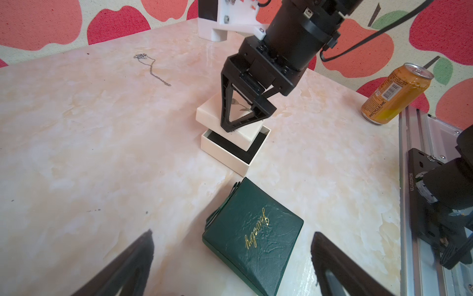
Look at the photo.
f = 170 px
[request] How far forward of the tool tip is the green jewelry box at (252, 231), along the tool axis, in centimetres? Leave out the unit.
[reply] 5.7
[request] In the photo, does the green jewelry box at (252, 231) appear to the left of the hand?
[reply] no
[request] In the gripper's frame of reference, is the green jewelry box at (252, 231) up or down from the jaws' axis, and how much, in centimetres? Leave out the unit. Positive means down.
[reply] 7.1
